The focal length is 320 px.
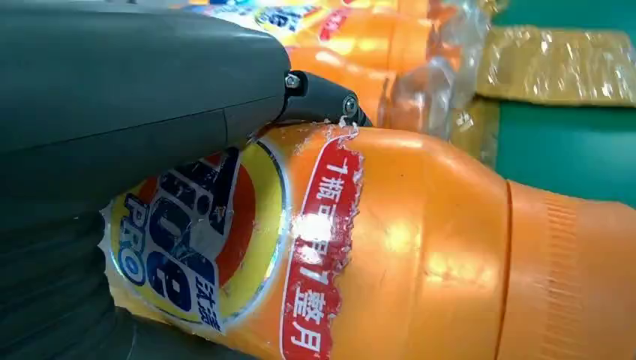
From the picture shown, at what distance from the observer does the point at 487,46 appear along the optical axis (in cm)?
26.0
